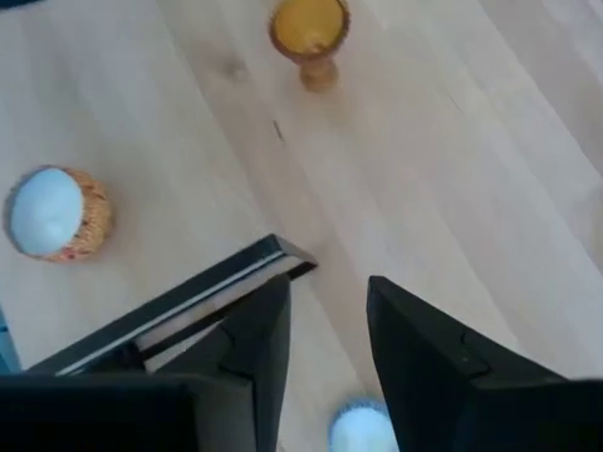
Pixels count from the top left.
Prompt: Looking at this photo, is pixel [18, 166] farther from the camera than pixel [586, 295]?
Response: no

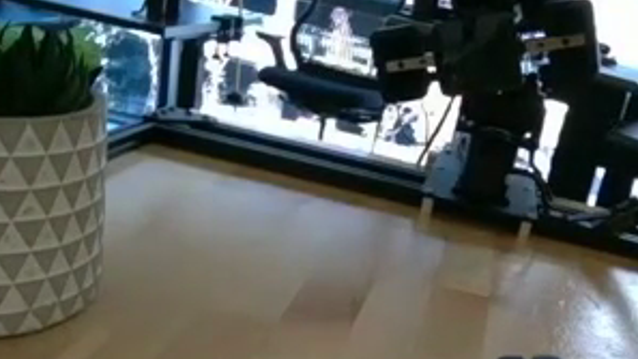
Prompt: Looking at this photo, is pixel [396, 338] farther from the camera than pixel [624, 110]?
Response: no

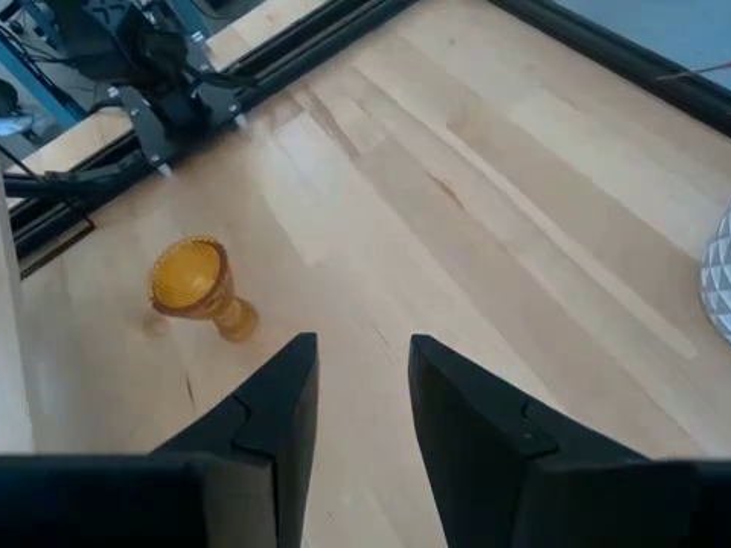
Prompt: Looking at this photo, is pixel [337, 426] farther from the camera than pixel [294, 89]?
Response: no

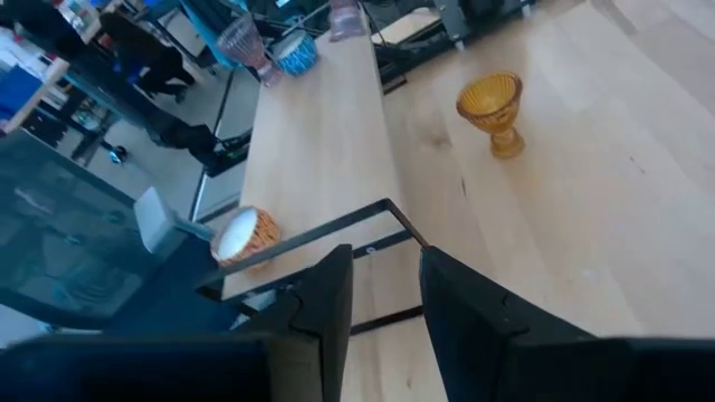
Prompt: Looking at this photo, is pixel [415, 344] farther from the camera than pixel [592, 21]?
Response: no

